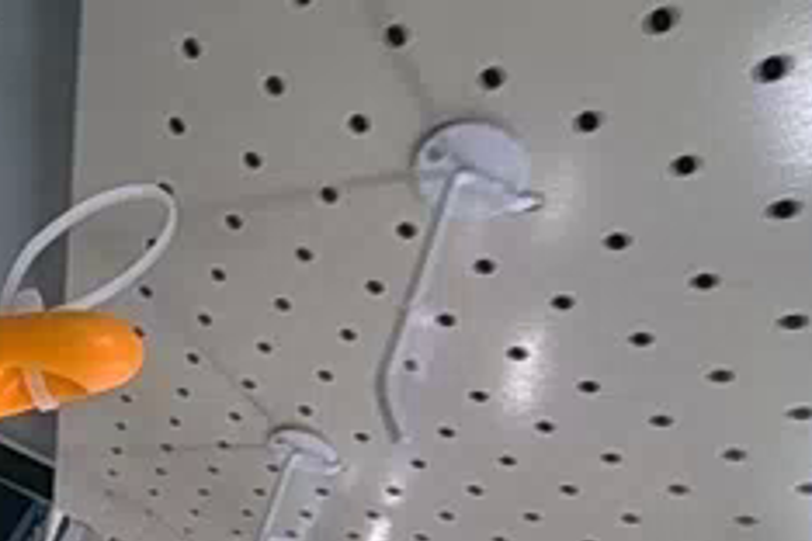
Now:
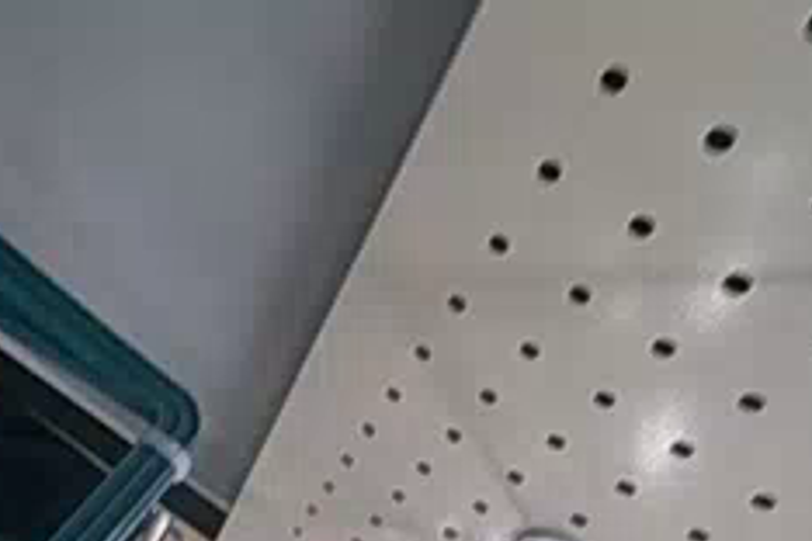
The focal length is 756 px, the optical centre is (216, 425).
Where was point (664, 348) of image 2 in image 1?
[306, 255]
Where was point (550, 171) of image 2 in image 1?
[178, 126]
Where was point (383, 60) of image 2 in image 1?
[49, 48]
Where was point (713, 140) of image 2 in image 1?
[271, 86]
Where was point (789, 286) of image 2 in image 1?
[359, 191]
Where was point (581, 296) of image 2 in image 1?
[235, 223]
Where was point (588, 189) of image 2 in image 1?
[206, 136]
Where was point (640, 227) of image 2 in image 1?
[252, 161]
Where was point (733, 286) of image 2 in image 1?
[327, 197]
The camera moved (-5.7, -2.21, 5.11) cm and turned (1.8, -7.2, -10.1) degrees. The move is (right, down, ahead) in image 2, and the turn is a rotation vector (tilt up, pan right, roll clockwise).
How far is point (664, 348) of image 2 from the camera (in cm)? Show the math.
Match in image 1: (306, 255)
Lens distortion: small
Corrected for the turn = (306, 255) rotated by (-1.8, 7.2, 10.1) degrees = (430, 303)
Disparity in x = 430 - 664 = -234 px
Pixels from centre = 430 - 216 = 214 px
Depth = (focal length * move right - pixels from centre * move ahead) / disparity = (756 * (-5.7) - 214 * 5.11) / (-234) = (-4309.2 - 1093.54) / (-234) = -5402.74 / (-234) = 23.1 cm
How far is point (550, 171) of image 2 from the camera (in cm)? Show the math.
Match in image 1: (178, 126)
Lens distortion: small
Corrected for the turn = (178, 126) rotated by (-1.8, 7.2, 10.1) degrees = (323, 158)
Disparity in x = 323 - 550 = -227 px
Pixels from centre = 323 - 216 = 107 px
Depth = (focal length * move right - pixels from centre * move ahead) / disparity = (756 * (-5.7) - 107 * 5.11) / (-227) = (-4309.2 - 546.77) / (-227) = -4855.97 / (-227) = 21.4 cm
